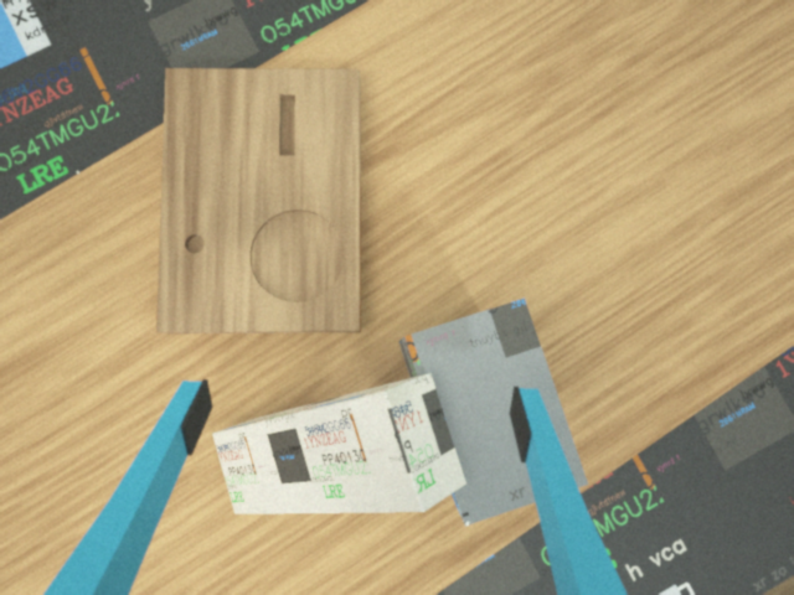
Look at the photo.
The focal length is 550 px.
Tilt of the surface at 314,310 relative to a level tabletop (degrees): 0
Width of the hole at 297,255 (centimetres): 5.1
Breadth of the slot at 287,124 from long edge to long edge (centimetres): 0.8
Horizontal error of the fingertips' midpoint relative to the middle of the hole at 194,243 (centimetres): 11.9
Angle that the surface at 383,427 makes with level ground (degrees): 47
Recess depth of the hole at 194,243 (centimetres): 0.5
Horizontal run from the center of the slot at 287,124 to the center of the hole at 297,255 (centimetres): 7.3
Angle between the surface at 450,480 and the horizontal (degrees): 43
